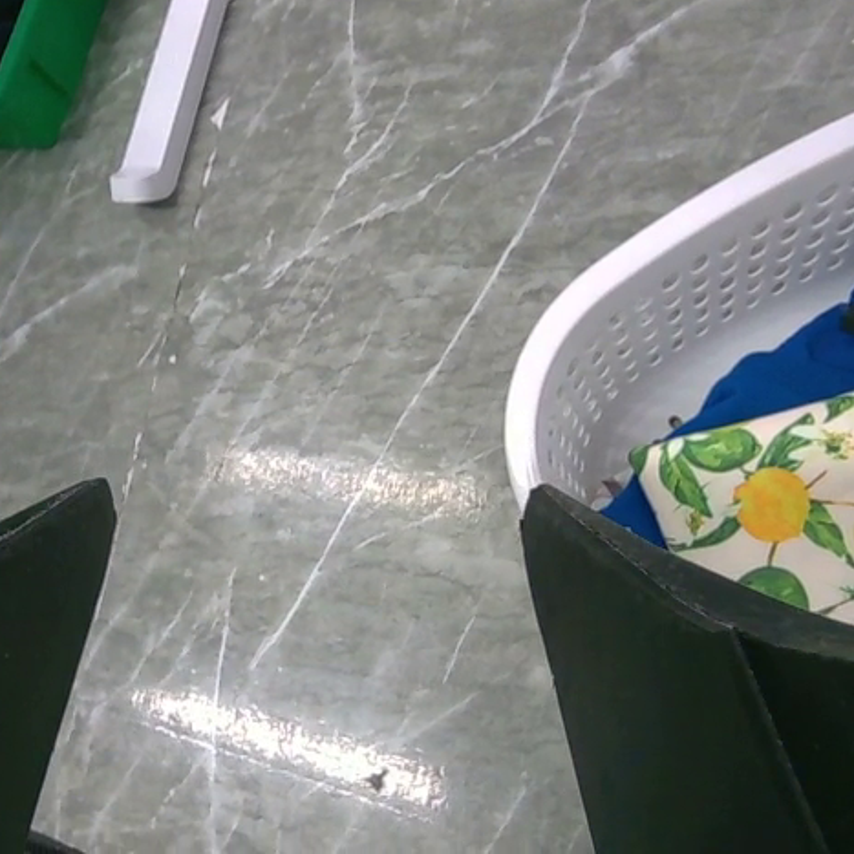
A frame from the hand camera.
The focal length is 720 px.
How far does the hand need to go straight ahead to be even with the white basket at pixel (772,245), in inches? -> 5.2
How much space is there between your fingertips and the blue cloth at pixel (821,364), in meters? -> 0.220
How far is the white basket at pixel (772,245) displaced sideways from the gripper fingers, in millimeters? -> 162 to the right
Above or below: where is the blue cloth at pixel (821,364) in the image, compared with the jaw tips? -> above
